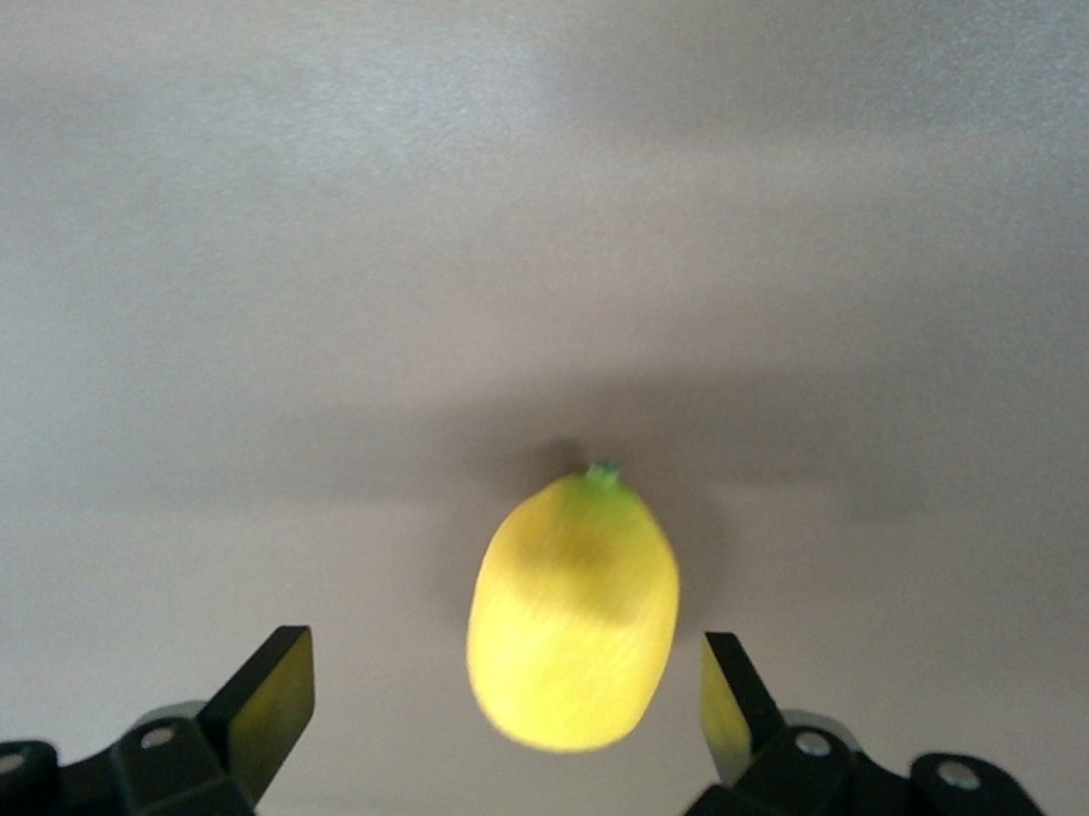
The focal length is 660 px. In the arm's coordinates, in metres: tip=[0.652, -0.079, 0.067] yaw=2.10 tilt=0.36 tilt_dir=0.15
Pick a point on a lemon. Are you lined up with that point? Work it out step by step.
Lemon: pixel (575, 616)
Spot straight below the gripper: (523, 605)
Error right in the image ~ 0.014 m
Error up in the image ~ 0.001 m
Image right, in the arm's axes = (cos(yaw), sin(yaw)) = (cos(2.10), sin(2.10)) = (-0.505, 0.863)
Image up, in the arm's axes = (-sin(yaw), cos(yaw)) = (-0.863, -0.505)
Move = error right * image right + error up * image up = 0.014 * (-0.505, 0.863) + 0.001 * (-0.863, -0.505) = (-0.008, 0.012) m
Target = tip + move = (0.652, -0.079) + (-0.008, 0.012) = (0.644, -0.067) m
Distance to move = sqrt((-0.008)**2 + 0.012**2) = 0.014 m
Lined up (within 0.02 m)? 0.014 < 0.02, so yes
